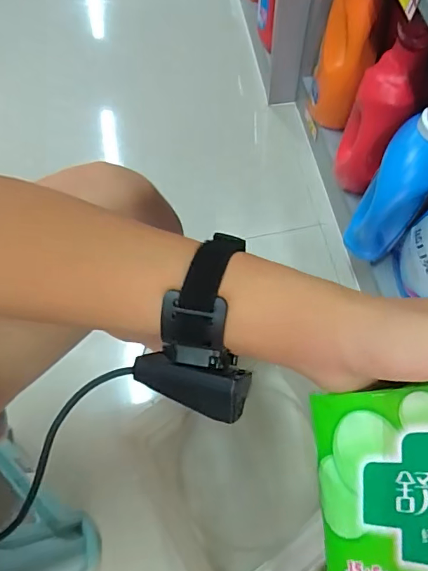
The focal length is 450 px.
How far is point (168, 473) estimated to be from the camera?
0.785 metres

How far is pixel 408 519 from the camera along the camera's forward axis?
222 mm

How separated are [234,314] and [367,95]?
590mm

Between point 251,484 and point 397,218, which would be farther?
point 251,484

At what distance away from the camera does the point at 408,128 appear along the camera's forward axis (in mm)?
633

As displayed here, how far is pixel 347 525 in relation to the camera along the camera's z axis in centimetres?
24.6

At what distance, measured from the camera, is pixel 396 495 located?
0.744ft

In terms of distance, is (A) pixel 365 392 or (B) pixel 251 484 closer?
(A) pixel 365 392

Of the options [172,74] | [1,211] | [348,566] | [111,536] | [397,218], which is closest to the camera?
[348,566]

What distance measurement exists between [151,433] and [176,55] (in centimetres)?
119.3

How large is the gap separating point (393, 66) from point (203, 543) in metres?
0.798

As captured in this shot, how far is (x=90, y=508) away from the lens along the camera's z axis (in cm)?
77.9

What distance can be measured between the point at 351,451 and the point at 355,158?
0.644 metres

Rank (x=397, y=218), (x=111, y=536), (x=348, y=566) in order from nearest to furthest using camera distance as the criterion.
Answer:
1. (x=348, y=566)
2. (x=397, y=218)
3. (x=111, y=536)

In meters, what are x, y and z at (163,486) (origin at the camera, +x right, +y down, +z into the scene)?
(-0.079, 0.329, 0.784)

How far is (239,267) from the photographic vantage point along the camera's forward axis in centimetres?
25.1

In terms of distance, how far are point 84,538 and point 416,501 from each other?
2.173 feet

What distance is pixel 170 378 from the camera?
28.4 cm

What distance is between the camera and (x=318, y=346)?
0.232 metres

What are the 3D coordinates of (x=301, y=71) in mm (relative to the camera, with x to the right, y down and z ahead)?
(197, -482, 970)

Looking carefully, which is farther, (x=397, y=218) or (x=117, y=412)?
(x=117, y=412)

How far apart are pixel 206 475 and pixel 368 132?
64.7 centimetres

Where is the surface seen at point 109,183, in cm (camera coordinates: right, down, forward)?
(-8.4, -8.4, 37.2)
